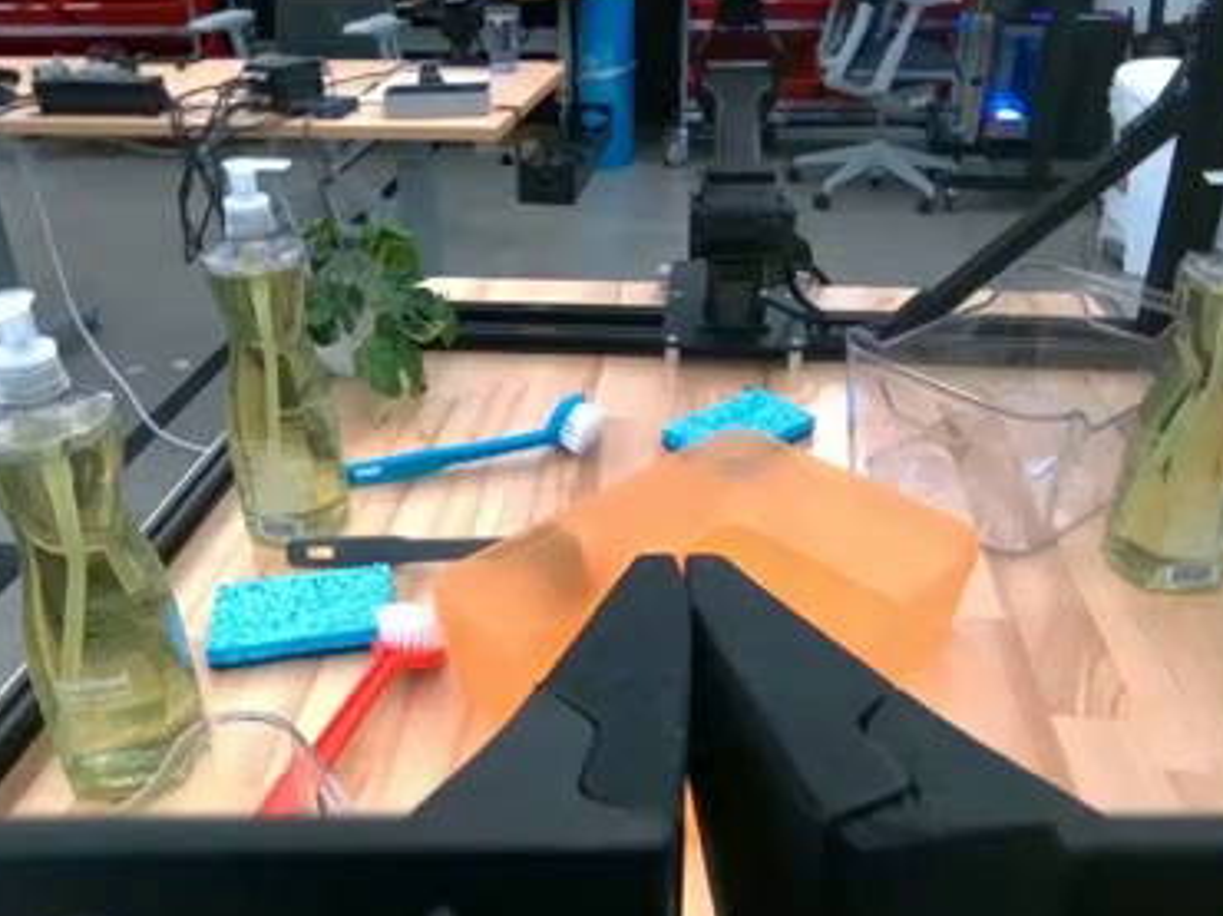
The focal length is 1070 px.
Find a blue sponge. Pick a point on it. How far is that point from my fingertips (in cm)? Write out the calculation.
Where the fingertips would meet: at (690, 613), depth ≈ 11.0 cm
Blue sponge: at (299, 613), depth ≈ 61.9 cm
Forward = object depth - fingertip depth = 61.9 - 11.0 = 50.9 cm
Right of the fingertips ≈ -17.9 cm
Down from the fingertips ≈ 8.9 cm
Total distance = √(forward² + right² + down²) = √(50.9² + (-17.9)² + 8.9²) = 54.7 cm
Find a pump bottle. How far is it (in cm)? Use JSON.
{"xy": [107, 653], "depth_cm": 48.4}
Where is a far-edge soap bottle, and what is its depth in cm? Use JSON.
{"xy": [1194, 451], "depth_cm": 62.1}
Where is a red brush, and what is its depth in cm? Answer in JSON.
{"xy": [408, 633], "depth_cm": 57.6}
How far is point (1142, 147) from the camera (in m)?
0.829
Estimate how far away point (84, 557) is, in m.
0.466
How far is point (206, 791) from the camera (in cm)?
52.2
